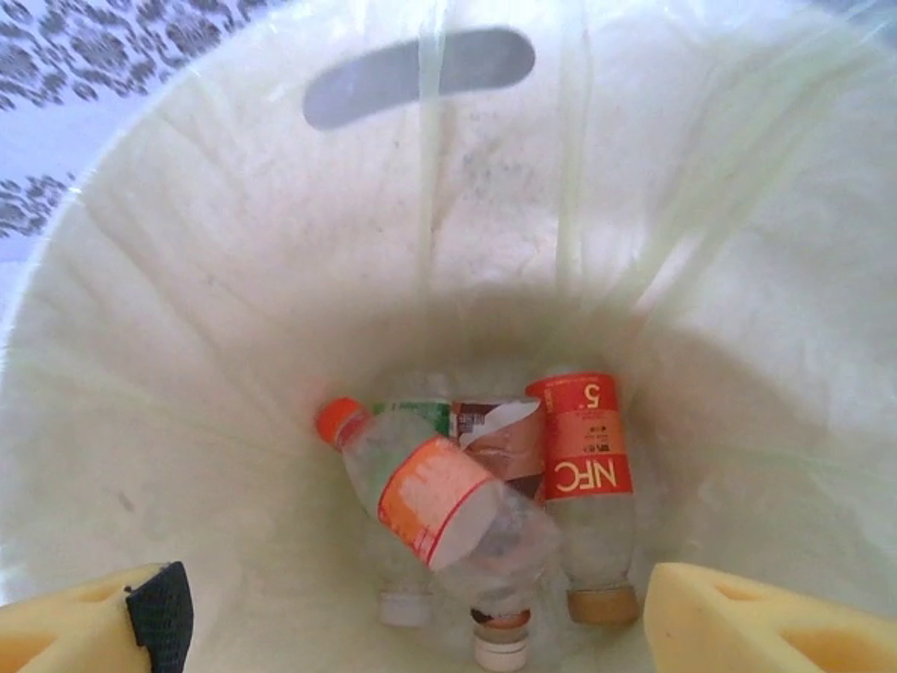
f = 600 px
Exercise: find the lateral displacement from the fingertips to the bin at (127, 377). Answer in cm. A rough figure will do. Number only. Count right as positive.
-10
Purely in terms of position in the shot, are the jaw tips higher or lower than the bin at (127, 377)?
Lower.
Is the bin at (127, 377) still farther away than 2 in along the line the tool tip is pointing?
Yep.
